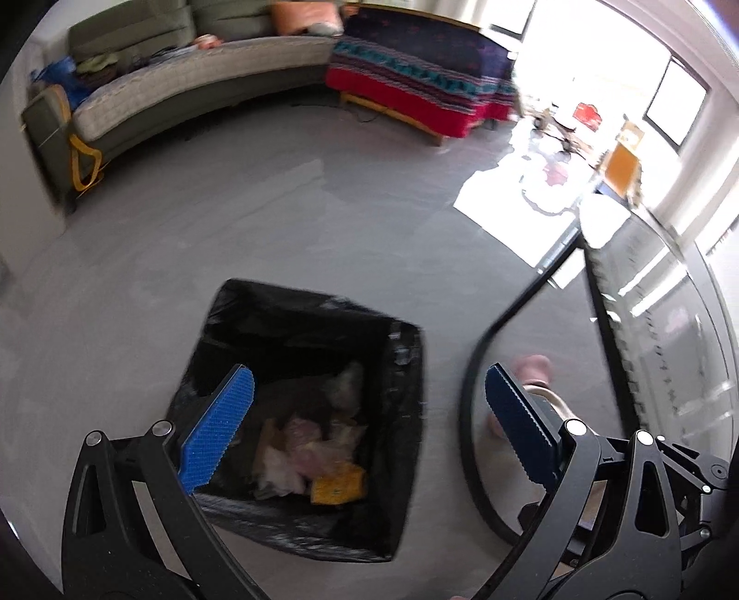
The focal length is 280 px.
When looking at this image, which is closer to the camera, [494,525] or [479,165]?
[494,525]

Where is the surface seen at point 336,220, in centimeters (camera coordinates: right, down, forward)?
(-10.5, -23.1, 84.8)

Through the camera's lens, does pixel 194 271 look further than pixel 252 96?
No

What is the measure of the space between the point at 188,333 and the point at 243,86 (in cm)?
120.2

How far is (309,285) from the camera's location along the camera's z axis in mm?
699

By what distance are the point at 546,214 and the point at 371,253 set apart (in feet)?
3.27

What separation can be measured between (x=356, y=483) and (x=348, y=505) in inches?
1.67

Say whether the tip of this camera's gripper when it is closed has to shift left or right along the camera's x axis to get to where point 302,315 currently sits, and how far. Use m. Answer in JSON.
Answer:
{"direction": "left", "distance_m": 0.099}

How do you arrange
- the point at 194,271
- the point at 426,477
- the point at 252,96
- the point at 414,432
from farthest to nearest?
1. the point at 252,96
2. the point at 194,271
3. the point at 426,477
4. the point at 414,432

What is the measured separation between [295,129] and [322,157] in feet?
1.00

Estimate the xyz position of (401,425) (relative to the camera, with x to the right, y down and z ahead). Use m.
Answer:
(0.039, 0.167, 0.339)

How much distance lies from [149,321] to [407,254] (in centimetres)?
73.1

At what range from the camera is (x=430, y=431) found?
0.55 m

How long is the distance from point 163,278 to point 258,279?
0.29 m

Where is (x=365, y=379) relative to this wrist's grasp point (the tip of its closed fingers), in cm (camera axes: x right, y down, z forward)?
(-1.0, 12.0, 38.1)

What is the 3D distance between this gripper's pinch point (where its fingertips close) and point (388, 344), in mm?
260

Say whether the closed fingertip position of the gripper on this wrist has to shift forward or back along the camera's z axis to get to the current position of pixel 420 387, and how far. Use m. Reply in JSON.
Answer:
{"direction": "forward", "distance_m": 0.238}

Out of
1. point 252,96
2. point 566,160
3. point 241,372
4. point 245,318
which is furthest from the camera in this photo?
point 566,160

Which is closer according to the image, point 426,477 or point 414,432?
point 414,432

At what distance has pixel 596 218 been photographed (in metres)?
0.36

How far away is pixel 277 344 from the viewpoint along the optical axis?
456 mm

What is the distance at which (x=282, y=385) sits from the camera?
19.33 inches

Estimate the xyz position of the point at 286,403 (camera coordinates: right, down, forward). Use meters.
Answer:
(-0.154, 0.196, 0.478)

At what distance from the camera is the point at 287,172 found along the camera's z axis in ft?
3.13

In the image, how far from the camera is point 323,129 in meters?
1.20

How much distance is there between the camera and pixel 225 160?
0.95 m

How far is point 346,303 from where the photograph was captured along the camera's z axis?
0.41m
